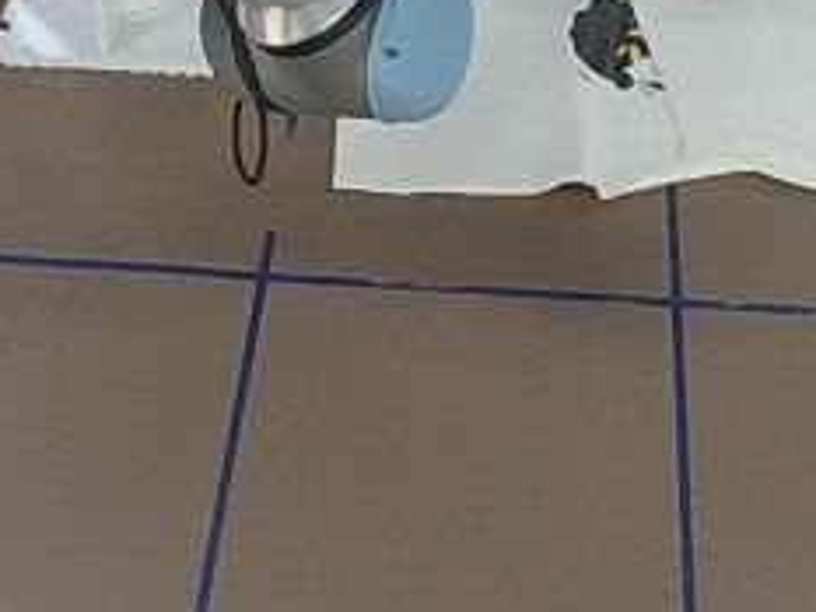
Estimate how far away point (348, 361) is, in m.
1.19
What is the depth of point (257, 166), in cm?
135.3
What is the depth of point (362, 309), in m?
1.23
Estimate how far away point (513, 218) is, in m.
1.30
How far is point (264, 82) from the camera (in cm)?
92.5
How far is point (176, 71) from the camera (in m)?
1.40
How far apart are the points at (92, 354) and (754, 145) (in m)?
0.69
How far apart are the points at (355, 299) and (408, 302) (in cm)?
5.0
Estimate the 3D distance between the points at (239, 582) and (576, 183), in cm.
52.2
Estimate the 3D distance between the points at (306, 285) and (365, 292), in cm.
5.9
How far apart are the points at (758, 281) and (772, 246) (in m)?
0.05
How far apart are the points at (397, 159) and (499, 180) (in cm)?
10.8
